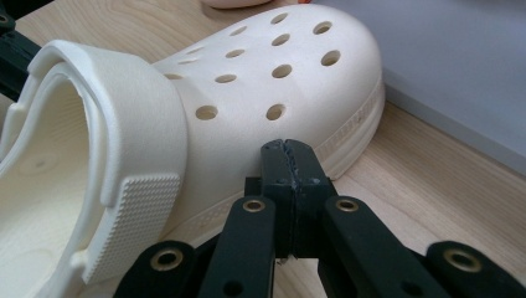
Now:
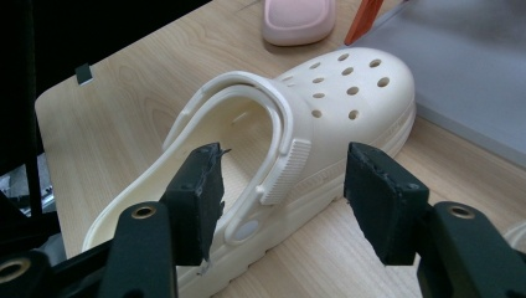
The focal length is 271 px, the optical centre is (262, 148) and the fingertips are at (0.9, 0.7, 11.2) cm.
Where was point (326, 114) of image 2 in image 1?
[227, 113]
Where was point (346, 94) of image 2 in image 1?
[271, 77]
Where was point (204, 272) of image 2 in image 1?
out of view
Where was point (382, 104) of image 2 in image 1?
[326, 94]
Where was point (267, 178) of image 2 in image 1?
[94, 239]
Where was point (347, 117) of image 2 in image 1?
[265, 116]
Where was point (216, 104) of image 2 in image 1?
[48, 96]
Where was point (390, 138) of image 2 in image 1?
[343, 141]
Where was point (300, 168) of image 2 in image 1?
[159, 219]
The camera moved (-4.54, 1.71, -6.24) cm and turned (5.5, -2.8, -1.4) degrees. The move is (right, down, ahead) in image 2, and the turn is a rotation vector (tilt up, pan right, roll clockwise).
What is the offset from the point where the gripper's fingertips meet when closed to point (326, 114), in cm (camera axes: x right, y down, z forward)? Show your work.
Match in image 1: (227, 113)
Lens distortion: small
Without the rotation = (227, 113) rotated by (-5.5, 2.8, 1.4) degrees = (241, 139)
Shift in x = 241 − 326 = -85 px
Pixels from centre = 241 − 262 = -21 px
Depth = (focal length × move right − pixels from centre × move ahead) ÷ shift = (271 × (-4.54) − (-21) × (-6.24)) ÷ (-85) = (-1230.34 − 131.04) ÷ (-85) = -1361.38 ÷ (-85) = 16.0 cm
Right of the camera = (x − centre x) × depth ÷ focal length = (326 − 262) × 16.0 ÷ 271 = 3.8 cm
Down from the camera = (y − centre y) × depth ÷ focal length = (114 − 148) × 16.0 ÷ 271 = -2.0 cm
Offset = (right, down, depth) − fingertips = (3.8, -2.0, 16.0) − (0.9, 0.7, 11.2) = (2.9, -2.7, 4.8) cm
If I closed now, would that point be between the fingertips? no
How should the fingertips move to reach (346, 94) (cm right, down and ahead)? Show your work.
Match in image 1: (271, 77)
Lens distortion: small
Without the rotation = (271, 77) rotated by (-5.5, 2.8, 1.4) degrees = (285, 104)
Shift in x = 285 − 346 = -61 px
Pixels from centre = 285 − 262 = 23 px
Depth = (focal length × move right − pixels from centre × move ahead) ÷ shift = (271 × (-4.54) − 23 × (-6.24)) ÷ (-61) = (-1230.34 − (-143.52)) ÷ (-61) = -1086.82 ÷ (-61) = 17.8 cm
Right of the camera = (x − centre x) × depth ÷ focal length = (346 − 262) × 17.8 ÷ 271 = 5.5 cm
Down from the camera = (y − centre y) × depth ÷ focal length = (94 − 148) × 17.8 ÷ 271 = -3.5 cm
Offset = (right, down, depth) − fingertips = (5.5, -3.5, 17.8) − (0.9, 0.7, 11.2) = (4.6, -4.2, 6.6) cm
If I closed now, would that point be between the fingertips? no
